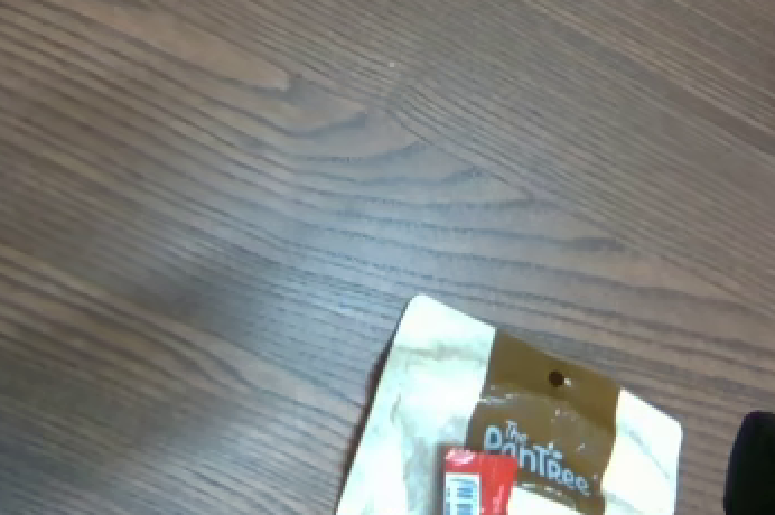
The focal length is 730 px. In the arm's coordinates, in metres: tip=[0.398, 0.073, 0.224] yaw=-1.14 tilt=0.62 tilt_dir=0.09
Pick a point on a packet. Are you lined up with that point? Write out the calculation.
Packet: pixel (475, 392)
Going straight down, the gripper lands at: (207, 336)
Gap right in the picture ≈ 0.117 m
Gap up in the picture ≈ -0.025 m
Picture right, in the arm's axes = (cos(yaw), sin(yaw)) = (cos(-1.14), sin(-1.14)) = (0.418, -0.909)
Picture up, in the arm's axes = (-sin(yaw), cos(yaw)) = (0.909, 0.418)
Move = gap right · picture right + gap up · picture up = 0.117 · (0.418, -0.909) + (-0.025) · (0.909, 0.418) = (0.026, -0.117) m
New position = tip + move = (0.398, 0.073) + (0.026, -0.117) = (0.424, -0.044) m
Length of the move = √(0.026² + (-0.117)²) = 0.120 m
Lined up (within 0.02 m)? 0.120 ≥ 0.02, so no
